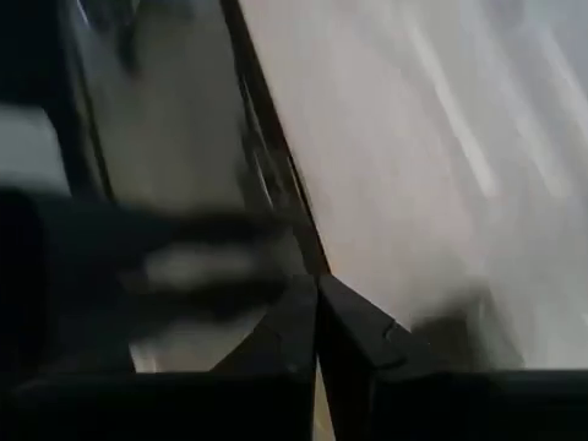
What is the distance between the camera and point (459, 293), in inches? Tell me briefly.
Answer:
The distance from the camera to point (459, 293) is 11.3 in.
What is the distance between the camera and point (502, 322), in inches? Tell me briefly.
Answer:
The distance from the camera to point (502, 322) is 10.7 in.
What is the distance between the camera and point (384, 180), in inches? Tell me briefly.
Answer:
The distance from the camera to point (384, 180) is 12.5 in.
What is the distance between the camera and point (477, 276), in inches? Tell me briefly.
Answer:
The distance from the camera to point (477, 276) is 11.1 in.
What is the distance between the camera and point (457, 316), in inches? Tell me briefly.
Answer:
The distance from the camera to point (457, 316) is 11.3 in.
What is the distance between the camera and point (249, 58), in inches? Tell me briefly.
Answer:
The distance from the camera to point (249, 58) is 15.4 in.
